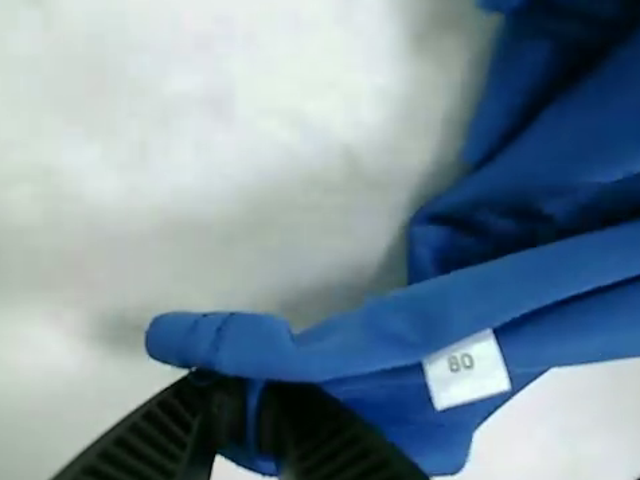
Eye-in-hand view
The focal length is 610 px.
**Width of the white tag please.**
Looks like 1.6 cm.

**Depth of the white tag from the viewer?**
Estimated at 12.8 cm.

